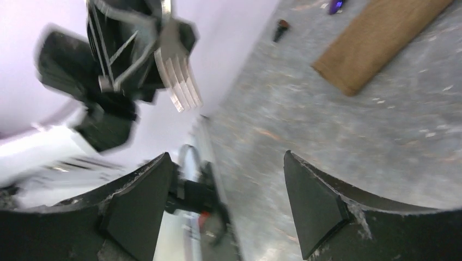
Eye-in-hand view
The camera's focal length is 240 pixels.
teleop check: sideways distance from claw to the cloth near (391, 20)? Right: 171mm
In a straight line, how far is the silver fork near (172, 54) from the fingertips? 82mm
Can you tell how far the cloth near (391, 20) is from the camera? 245mm
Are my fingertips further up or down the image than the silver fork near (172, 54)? Down
